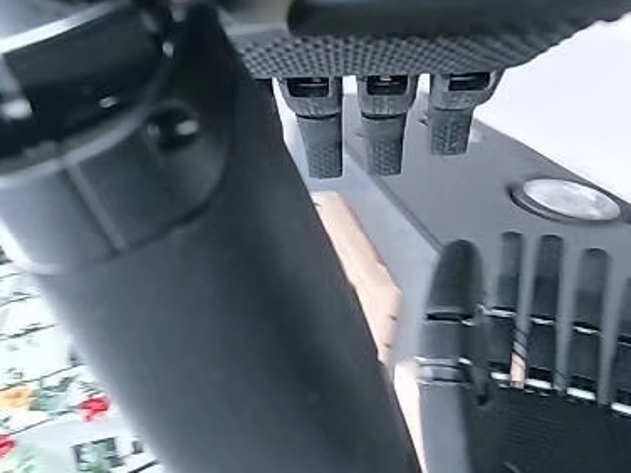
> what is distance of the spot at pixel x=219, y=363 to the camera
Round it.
6 cm.
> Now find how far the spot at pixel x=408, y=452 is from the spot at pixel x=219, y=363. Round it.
5 cm.
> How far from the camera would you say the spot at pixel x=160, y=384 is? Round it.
6 cm.
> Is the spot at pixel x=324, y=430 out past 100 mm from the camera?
No.
